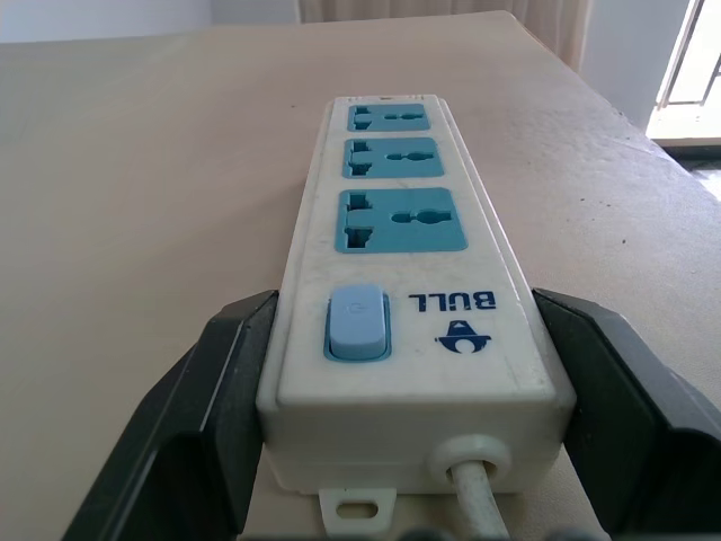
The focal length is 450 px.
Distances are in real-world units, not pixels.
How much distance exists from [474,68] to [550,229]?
0.793 ft

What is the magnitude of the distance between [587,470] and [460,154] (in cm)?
11.4

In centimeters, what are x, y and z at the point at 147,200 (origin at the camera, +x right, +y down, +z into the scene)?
(-10.5, -3.5, 21.6)

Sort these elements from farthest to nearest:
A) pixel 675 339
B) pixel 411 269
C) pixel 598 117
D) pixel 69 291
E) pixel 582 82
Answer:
pixel 582 82 > pixel 598 117 > pixel 69 291 > pixel 675 339 > pixel 411 269

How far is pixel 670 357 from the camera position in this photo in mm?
121

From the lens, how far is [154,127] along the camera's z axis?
29.9cm

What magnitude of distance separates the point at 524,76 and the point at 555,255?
23.1 centimetres

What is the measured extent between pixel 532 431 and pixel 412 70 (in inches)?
13.80

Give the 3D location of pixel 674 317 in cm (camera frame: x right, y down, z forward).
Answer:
(9.5, 1.4, 13.3)

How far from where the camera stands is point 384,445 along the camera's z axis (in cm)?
8.2

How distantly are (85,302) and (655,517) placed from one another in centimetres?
17.2

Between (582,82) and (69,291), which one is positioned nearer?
(69,291)

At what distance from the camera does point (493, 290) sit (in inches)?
3.81

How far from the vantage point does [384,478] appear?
0.292 feet

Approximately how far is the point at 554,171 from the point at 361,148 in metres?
0.10

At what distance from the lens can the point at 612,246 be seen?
0.533 ft

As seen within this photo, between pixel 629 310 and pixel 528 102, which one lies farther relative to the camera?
pixel 528 102

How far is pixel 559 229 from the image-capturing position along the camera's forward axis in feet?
0.57

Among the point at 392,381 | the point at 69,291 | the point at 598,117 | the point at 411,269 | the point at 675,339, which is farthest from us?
the point at 598,117

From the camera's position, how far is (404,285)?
99 mm

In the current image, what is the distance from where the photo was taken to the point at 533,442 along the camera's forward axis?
8.1cm

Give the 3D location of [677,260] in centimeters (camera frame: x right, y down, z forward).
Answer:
(11.1, -0.4, 15.3)

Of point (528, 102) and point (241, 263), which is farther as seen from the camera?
point (528, 102)
